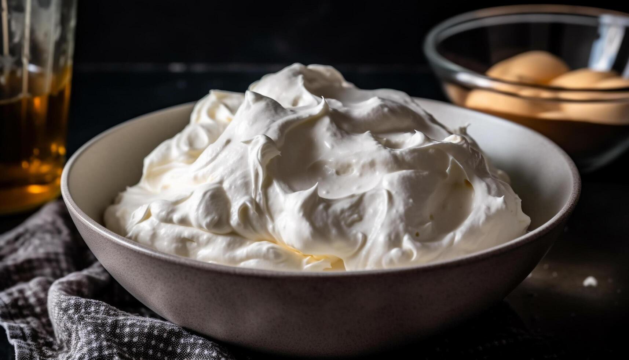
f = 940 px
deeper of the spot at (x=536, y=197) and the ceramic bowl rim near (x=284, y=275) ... The spot at (x=536, y=197)
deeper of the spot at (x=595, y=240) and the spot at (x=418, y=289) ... The spot at (x=595, y=240)
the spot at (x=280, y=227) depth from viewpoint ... 45.5 cm
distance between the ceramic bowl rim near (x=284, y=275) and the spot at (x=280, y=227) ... 5.0 cm
